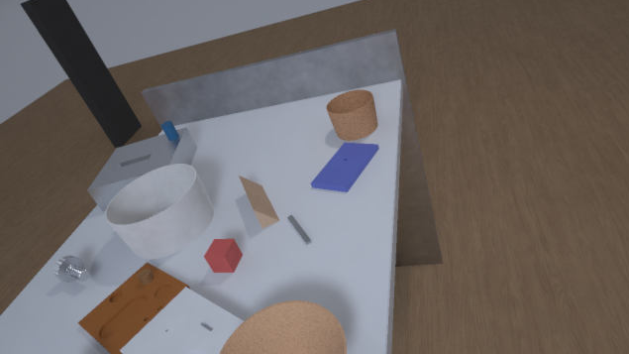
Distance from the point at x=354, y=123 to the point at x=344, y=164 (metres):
0.11
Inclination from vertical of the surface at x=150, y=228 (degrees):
2
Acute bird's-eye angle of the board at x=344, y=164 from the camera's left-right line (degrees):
58
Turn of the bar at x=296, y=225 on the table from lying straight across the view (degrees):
65
